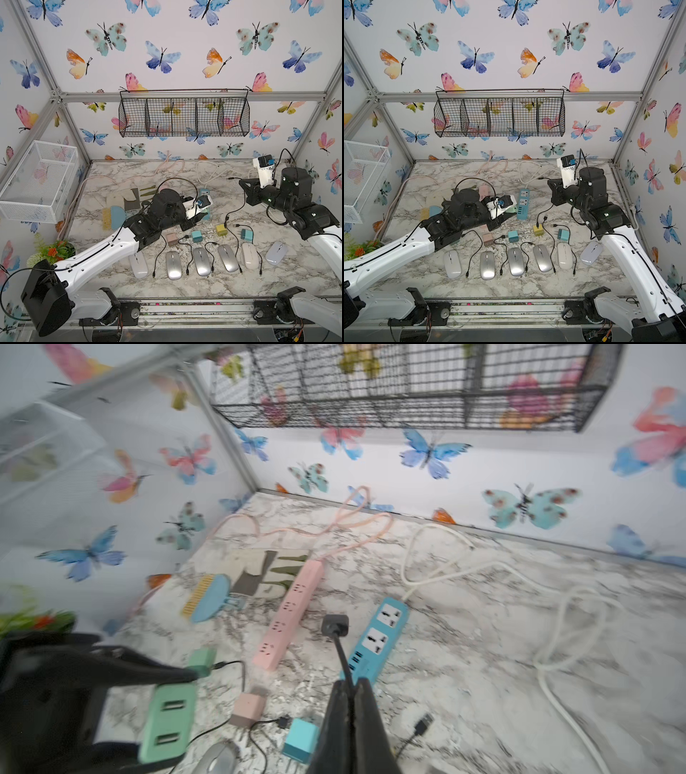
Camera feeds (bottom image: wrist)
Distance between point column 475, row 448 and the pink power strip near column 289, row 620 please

46.2 cm

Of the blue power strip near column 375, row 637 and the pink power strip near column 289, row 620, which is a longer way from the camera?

the pink power strip

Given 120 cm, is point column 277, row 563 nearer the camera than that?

yes

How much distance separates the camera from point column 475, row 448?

44.3 cm

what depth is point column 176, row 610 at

58.9 cm

